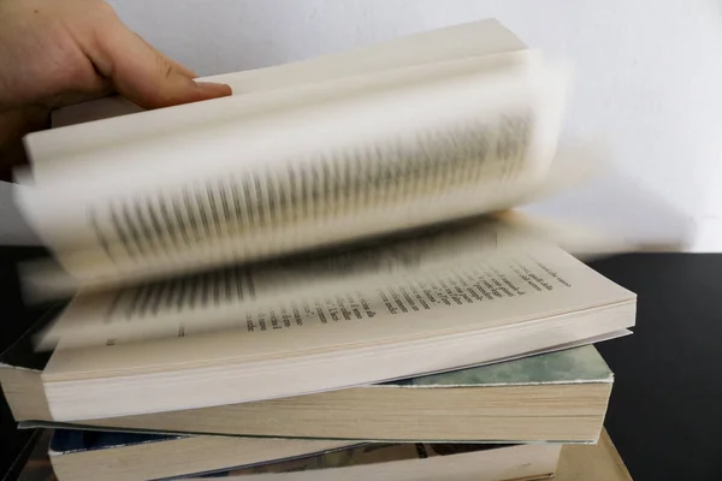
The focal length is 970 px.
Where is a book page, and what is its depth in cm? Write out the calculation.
Position in the image: (361, 316)
Edge pixels: (43, 374), (631, 292)
Apparent size = √((631 - 43)² + (374 - 292)²) = 594 px
Physical size ≈ 20.0 cm
Distance from the camera = focal length × physical size / apparent size = 970 × 20.0 / 594 = 32.7 cm
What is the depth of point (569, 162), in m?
0.36
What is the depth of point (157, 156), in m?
0.30
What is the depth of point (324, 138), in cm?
30.4
